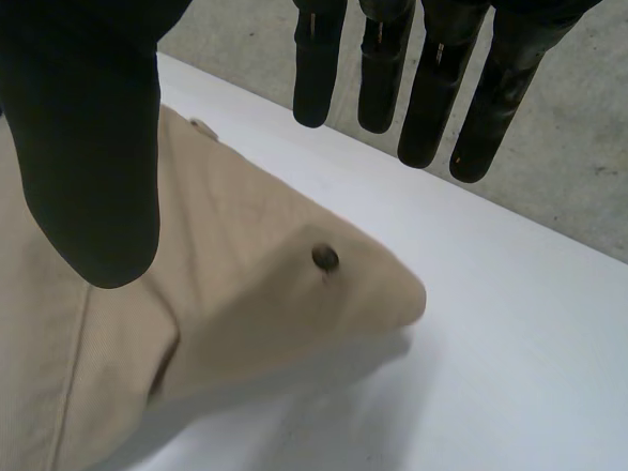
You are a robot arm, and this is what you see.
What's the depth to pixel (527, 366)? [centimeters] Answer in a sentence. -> Pixel (527, 366) is at a depth of 32.7cm.
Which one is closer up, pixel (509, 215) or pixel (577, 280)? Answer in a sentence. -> Between pixel (509, 215) and pixel (577, 280), the one more in the foreground is pixel (577, 280).
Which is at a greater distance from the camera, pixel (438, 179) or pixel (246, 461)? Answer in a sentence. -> In this photo, of pixel (438, 179) and pixel (246, 461), the more distant one is pixel (438, 179).
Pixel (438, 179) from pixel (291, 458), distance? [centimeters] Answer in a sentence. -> Going straight from pixel (438, 179) to pixel (291, 458) covers 56.8cm.
